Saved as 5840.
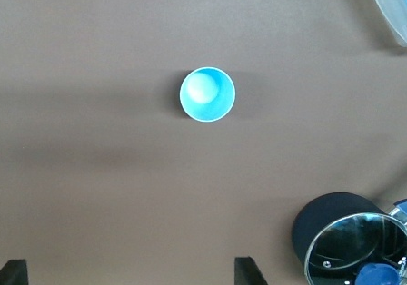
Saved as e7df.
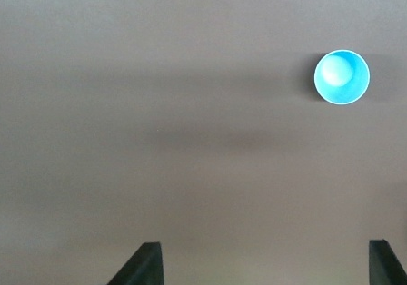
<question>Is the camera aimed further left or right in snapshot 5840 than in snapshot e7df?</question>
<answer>Right.</answer>
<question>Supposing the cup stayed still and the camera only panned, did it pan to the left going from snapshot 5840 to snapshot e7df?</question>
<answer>Yes.</answer>
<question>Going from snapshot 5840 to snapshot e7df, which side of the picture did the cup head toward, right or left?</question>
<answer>Right.</answer>
